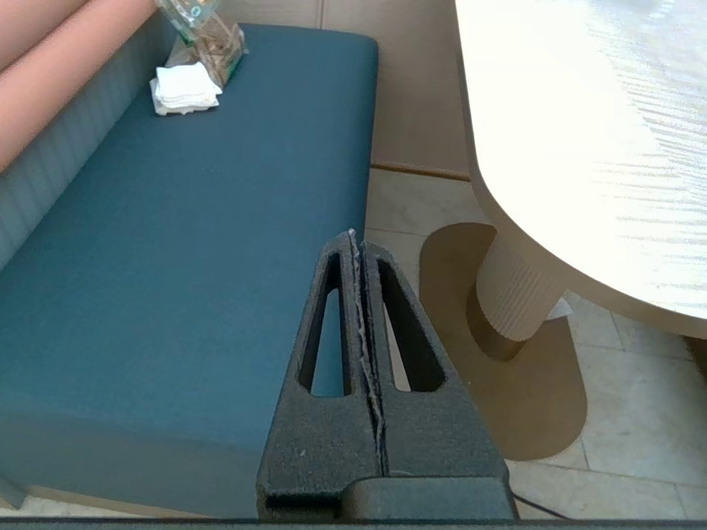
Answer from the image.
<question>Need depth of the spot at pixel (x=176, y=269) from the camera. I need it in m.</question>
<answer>0.728 metres</answer>
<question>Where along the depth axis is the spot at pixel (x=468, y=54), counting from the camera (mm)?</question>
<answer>617 millimetres</answer>
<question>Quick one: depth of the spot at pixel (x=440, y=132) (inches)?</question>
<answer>69.0 inches</answer>
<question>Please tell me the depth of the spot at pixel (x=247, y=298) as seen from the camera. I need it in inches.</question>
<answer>27.8 inches</answer>
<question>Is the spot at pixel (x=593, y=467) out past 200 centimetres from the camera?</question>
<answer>no</answer>
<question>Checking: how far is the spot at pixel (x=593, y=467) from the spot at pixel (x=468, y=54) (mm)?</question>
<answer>969 millimetres</answer>
